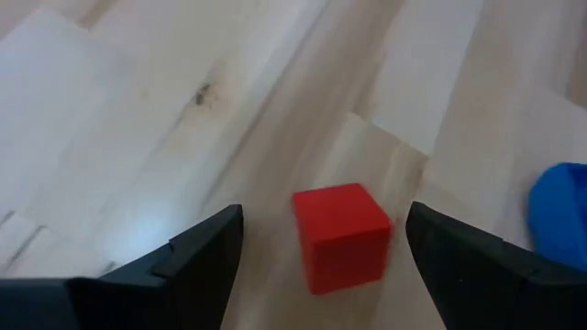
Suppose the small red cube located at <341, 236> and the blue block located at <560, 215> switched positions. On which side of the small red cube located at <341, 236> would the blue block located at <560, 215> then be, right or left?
Left
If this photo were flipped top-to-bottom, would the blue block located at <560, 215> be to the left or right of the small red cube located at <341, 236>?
Right
